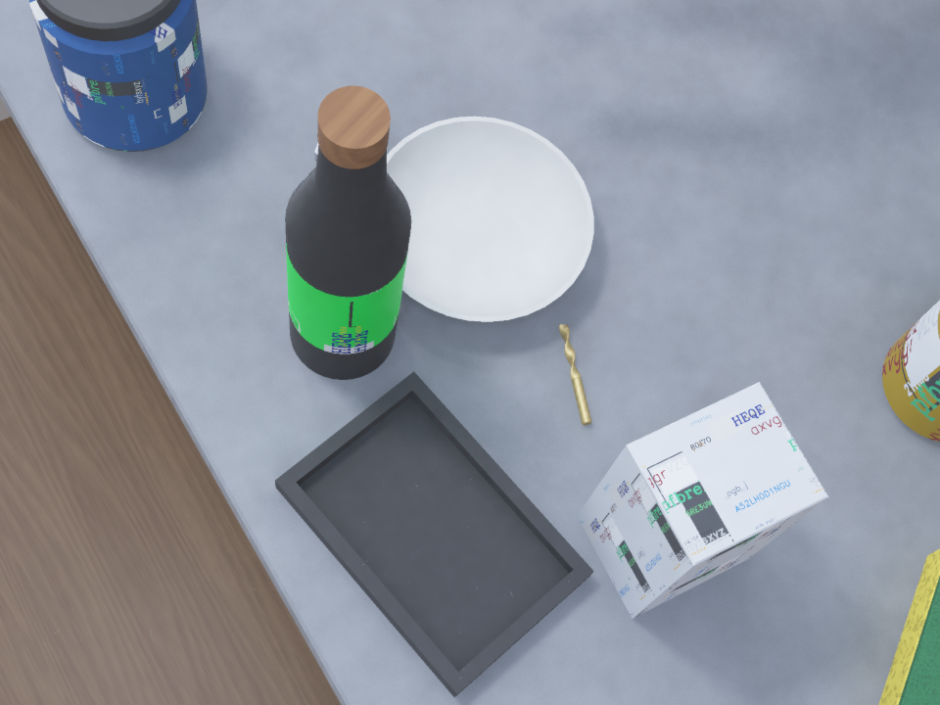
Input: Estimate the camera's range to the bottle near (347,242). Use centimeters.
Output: 62.0
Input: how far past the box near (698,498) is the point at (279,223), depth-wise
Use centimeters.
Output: 17.2
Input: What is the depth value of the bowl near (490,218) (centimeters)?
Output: 80.7
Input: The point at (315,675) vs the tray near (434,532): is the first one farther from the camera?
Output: yes
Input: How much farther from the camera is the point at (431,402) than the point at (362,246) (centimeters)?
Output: 12.7
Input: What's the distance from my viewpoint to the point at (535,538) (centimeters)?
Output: 74.0
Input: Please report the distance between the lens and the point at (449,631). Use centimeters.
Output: 71.6
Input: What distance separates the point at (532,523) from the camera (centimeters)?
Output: 73.1
